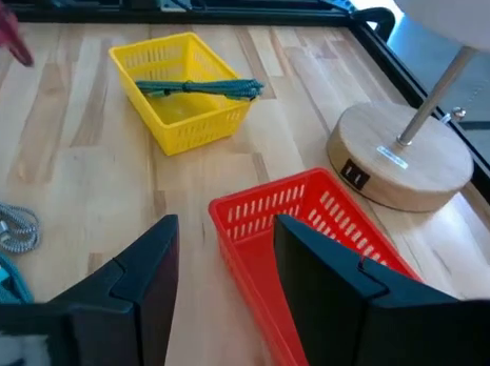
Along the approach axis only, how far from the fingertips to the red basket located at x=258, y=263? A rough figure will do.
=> Close to 15 cm.
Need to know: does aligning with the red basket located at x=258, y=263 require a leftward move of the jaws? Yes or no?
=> No
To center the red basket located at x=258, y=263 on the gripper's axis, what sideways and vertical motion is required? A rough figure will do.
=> It's 4 cm right and 12 cm down.
